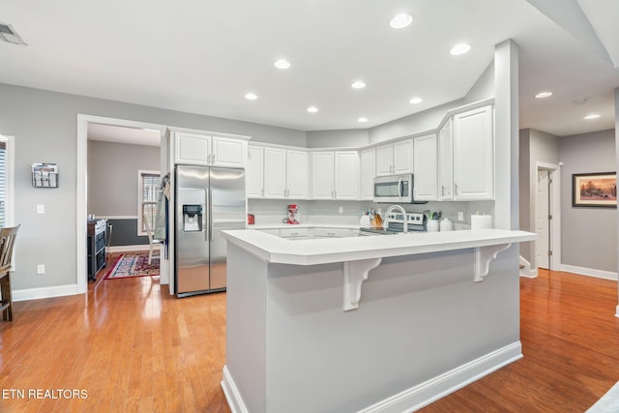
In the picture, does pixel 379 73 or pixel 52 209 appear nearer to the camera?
pixel 379 73

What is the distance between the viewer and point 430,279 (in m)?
1.93

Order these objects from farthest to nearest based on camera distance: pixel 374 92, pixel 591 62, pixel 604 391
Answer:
pixel 374 92 > pixel 591 62 > pixel 604 391

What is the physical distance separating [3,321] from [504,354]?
15.6 feet

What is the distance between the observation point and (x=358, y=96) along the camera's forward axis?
12.7ft

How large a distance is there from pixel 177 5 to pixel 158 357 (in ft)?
8.80

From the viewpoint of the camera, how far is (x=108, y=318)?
3.23 meters

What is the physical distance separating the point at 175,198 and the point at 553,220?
6623 mm

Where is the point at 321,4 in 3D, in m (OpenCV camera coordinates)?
(0.08, -1.41, 2.08)

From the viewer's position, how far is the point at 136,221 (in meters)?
7.49

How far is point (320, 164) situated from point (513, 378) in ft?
13.2

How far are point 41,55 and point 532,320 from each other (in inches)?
224

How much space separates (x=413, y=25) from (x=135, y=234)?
7604mm

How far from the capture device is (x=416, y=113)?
456 centimetres

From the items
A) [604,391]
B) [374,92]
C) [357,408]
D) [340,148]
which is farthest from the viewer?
[340,148]

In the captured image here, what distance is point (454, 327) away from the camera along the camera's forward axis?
6.73 feet

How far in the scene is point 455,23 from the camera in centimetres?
226

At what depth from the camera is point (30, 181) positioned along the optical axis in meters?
3.79

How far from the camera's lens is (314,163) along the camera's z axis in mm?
5438

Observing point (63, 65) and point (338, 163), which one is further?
point (338, 163)

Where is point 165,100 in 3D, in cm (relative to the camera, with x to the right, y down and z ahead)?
(-193, -143, 403)

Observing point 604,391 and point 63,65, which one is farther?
point 63,65

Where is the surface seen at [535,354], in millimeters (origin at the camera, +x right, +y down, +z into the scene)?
(1883, 1234, 2496)
